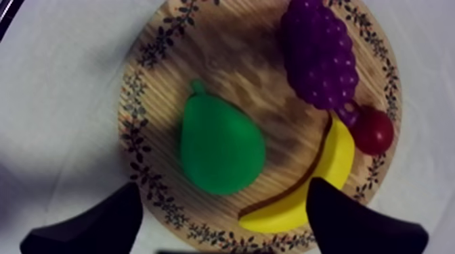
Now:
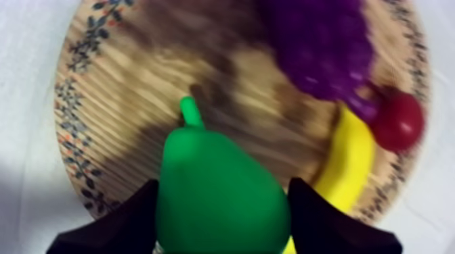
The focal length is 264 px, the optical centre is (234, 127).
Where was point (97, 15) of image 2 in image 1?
[166, 27]
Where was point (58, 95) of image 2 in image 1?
[125, 83]
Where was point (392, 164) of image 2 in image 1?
[369, 168]
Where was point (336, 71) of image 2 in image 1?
[332, 89]
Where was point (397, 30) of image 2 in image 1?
[377, 63]
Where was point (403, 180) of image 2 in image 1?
[376, 182]
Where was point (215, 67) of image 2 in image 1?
[247, 79]
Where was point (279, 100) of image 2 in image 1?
[288, 109]
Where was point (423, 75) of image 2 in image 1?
[394, 99]
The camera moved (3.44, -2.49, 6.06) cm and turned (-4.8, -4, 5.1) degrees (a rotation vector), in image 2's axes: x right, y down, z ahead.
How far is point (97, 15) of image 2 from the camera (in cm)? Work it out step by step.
Match in image 1: (166, 27)
Lens distortion: too large to triangulate
Estimated depth ≈ 13.4 cm
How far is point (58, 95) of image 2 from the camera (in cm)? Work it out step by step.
Match in image 1: (125, 83)
Lens distortion: too large to triangulate
Estimated depth ≈ 13.9 cm
